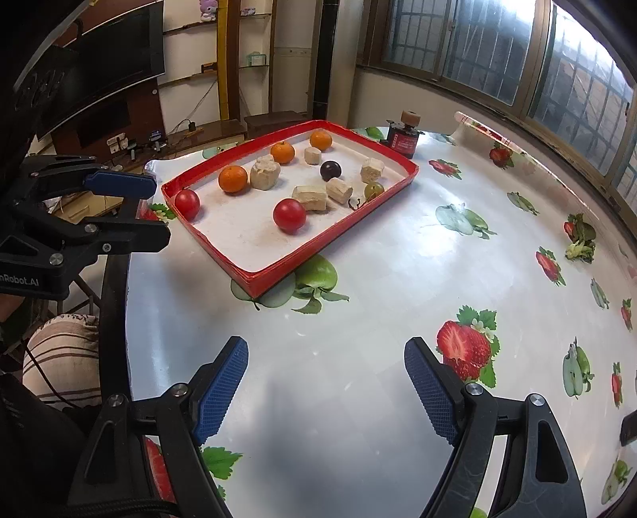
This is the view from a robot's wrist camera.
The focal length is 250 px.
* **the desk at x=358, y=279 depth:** 217 mm
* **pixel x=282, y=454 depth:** 125 mm
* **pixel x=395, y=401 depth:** 152 mm
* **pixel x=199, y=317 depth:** 179 mm
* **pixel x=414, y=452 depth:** 128 mm
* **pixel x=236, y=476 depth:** 110 mm
